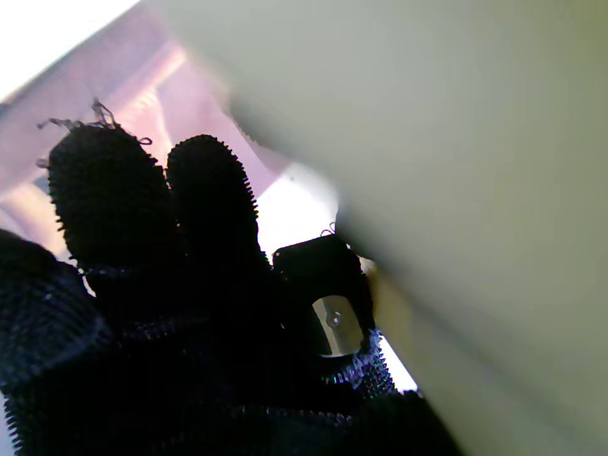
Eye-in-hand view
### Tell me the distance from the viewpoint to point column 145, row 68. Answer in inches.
Roughly 22.6 in.

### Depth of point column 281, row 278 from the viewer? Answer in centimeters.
Approximately 9.4 cm.

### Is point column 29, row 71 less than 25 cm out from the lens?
No.

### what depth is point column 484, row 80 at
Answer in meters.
That's 0.048 m.

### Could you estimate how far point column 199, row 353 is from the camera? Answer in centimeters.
That's 8.6 cm.

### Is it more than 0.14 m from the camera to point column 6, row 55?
Yes.

